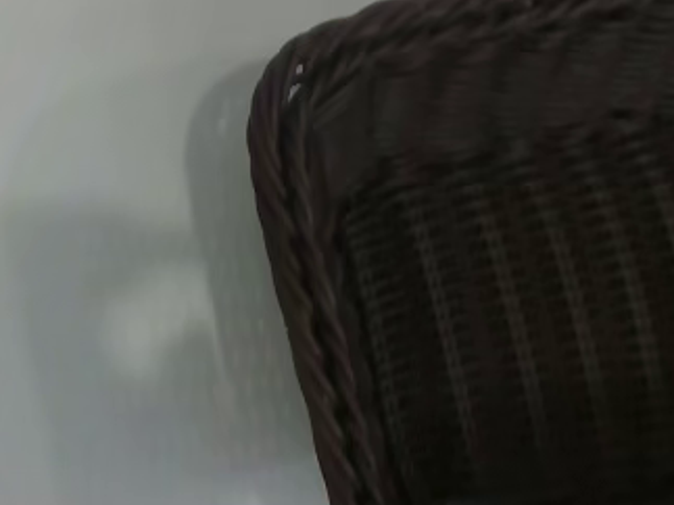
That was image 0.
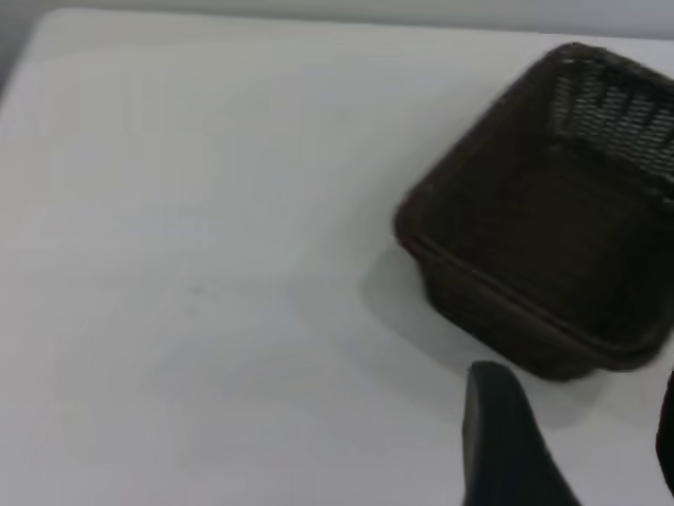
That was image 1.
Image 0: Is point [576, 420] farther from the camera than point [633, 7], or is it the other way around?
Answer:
Point [576, 420].
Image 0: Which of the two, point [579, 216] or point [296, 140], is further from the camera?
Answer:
Point [579, 216].
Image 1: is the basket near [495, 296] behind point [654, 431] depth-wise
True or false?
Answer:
True.
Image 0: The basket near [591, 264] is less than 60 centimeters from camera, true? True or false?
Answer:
True.
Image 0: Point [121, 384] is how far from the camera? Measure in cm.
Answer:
44.0 centimeters.
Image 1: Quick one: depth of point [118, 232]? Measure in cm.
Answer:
53.4 centimeters.
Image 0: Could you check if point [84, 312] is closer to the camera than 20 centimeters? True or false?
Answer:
False.
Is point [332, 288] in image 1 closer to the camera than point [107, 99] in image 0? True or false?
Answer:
False.
